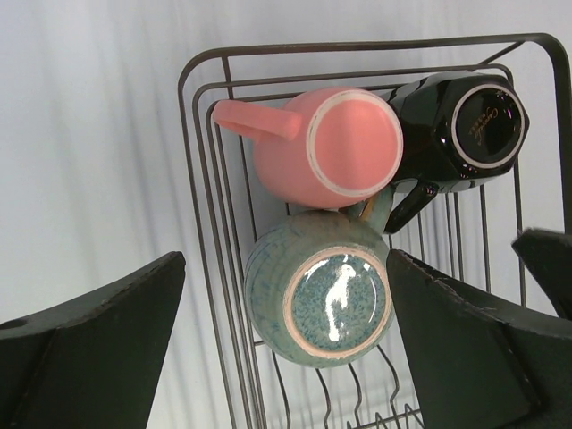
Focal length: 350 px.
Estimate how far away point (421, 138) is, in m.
0.20
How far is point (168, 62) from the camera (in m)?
0.28
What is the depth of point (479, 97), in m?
0.19
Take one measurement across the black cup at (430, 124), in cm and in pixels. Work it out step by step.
True span ~ 7.6 cm
Endpoints: (409, 84), (465, 189)
Apparent span = sqrt((465 - 409)**2 + (189 - 84)**2) = 119 px
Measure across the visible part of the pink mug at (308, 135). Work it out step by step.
True span ~ 6.8 cm
Endpoints: (304, 93), (317, 207)
Apparent span = sqrt((317 - 304)**2 + (207 - 93)**2) = 115 px
